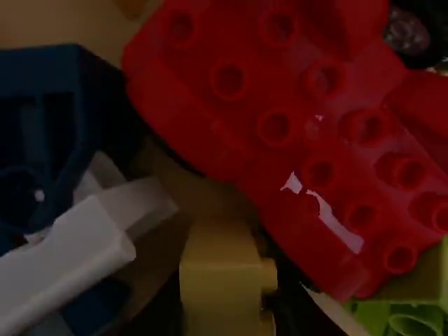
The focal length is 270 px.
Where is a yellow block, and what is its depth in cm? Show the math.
Location: (226, 288)
Opposite edges: (179, 275), (276, 275)
Size in the image = 276 - 179 = 97 px
True size ≈ 2.6 cm
Depth = focal length × true size / size in the image = 270 × 2.6 / 97 = 7.2 cm
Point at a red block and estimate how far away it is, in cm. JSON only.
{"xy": [232, 132], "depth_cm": 6.4}
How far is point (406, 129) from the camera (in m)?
0.066
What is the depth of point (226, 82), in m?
0.063
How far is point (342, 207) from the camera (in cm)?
6.8
